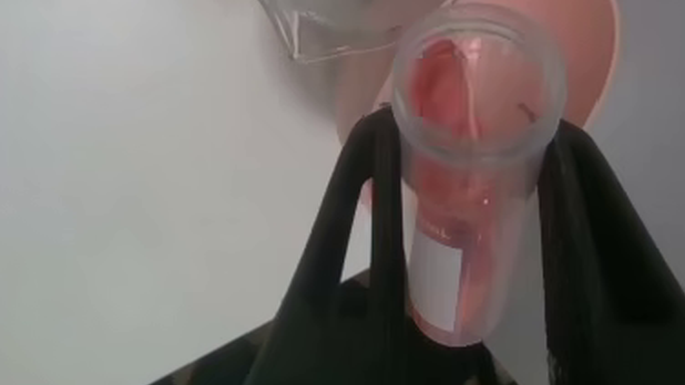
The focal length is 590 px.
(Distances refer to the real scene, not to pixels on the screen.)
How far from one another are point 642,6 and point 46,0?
305mm

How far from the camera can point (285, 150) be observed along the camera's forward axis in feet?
1.04

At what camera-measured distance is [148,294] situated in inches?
13.07

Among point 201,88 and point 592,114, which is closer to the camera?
point 201,88

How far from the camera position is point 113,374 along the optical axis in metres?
0.36

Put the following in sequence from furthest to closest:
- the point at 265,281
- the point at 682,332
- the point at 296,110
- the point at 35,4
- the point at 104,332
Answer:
the point at 265,281 → the point at 104,332 → the point at 296,110 → the point at 35,4 → the point at 682,332

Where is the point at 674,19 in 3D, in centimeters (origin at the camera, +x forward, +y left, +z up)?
(31.2, -19.0, 9.9)

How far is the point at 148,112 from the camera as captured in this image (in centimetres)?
26.4

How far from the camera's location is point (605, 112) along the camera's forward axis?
393 mm

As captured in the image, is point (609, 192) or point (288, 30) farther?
point (288, 30)

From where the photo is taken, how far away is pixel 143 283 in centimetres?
32.6

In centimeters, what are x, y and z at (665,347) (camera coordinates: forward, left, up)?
(7.2, -4.1, -2.0)

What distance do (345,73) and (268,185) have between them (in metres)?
0.09

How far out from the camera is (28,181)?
25.9cm

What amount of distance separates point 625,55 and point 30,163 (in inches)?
13.00

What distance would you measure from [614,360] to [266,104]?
24.0 cm

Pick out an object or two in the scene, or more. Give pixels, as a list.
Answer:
- red tube (467, 172)

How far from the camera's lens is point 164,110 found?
0.877ft
